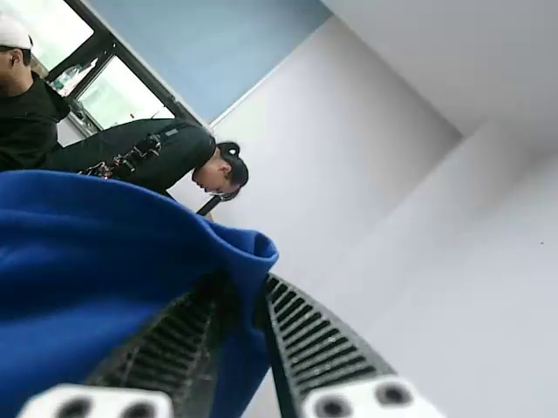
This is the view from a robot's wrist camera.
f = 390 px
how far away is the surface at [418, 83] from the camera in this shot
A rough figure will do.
About 204 centimetres
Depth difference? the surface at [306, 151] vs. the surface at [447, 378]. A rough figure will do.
About 102 centimetres
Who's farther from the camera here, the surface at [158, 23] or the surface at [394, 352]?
The surface at [158, 23]
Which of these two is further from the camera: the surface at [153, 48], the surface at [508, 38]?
The surface at [153, 48]
